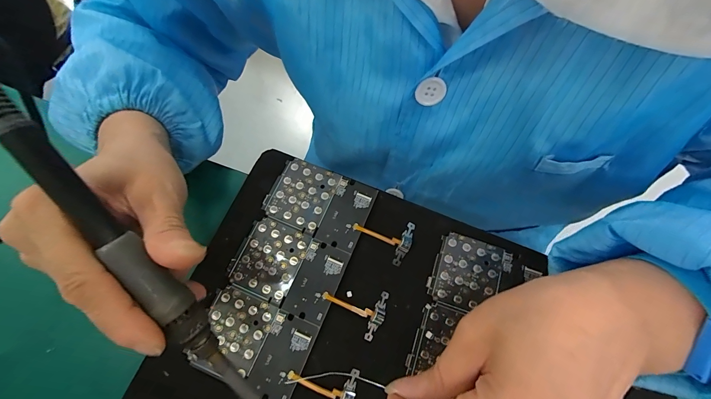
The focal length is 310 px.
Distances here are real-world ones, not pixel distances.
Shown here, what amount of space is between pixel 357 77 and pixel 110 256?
0.578 feet

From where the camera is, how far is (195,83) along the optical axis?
0.857ft

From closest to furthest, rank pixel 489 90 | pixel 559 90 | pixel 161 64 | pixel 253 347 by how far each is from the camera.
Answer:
pixel 559 90 < pixel 489 90 < pixel 253 347 < pixel 161 64

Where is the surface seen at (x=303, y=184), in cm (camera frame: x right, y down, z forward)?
(-4.2, -1.2, 25.2)

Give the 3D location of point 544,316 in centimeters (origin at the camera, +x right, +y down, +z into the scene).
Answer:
(8.0, 4.9, 13.1)

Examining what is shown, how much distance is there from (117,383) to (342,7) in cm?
53.8

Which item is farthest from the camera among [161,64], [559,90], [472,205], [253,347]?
[472,205]

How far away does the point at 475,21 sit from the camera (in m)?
0.164

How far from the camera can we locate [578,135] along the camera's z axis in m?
0.178

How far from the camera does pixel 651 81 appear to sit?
147 mm

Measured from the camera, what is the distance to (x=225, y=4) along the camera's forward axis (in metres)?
0.228

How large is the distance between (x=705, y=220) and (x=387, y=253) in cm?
16.7

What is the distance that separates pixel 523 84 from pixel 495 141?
0.040m

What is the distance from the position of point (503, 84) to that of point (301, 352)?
0.712ft

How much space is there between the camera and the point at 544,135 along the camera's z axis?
187 millimetres

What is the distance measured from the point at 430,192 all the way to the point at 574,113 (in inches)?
5.66

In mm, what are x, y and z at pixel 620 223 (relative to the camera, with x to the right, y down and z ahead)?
(124, 11, 146)

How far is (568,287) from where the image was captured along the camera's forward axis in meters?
0.140

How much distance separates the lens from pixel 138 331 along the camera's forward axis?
138mm

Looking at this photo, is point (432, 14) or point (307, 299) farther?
point (307, 299)

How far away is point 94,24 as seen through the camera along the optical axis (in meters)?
0.240

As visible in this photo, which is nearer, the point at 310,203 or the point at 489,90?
the point at 489,90
